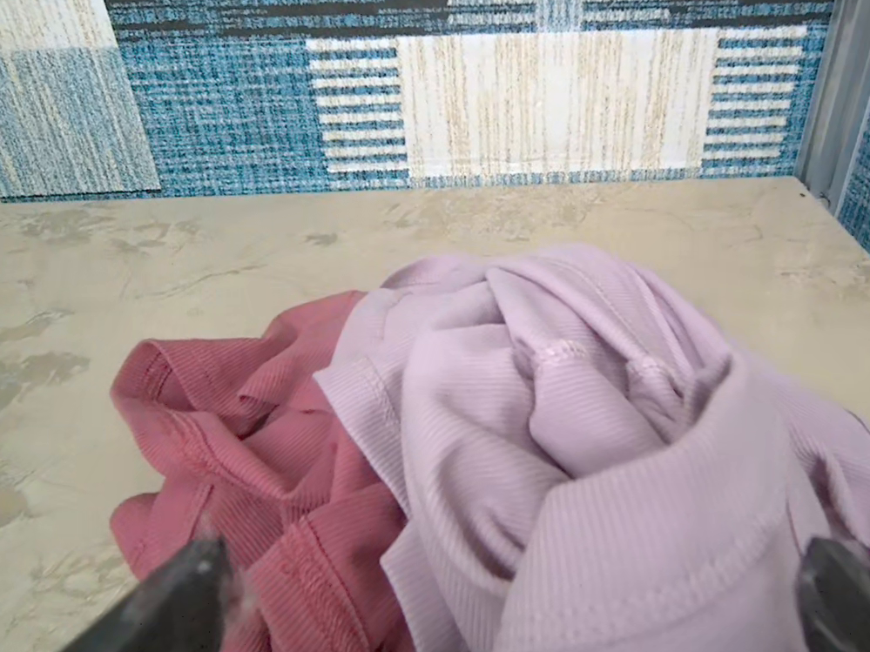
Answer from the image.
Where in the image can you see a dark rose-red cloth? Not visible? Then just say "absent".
(x=246, y=454)

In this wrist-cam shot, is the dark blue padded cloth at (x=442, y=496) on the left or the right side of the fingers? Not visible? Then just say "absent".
absent

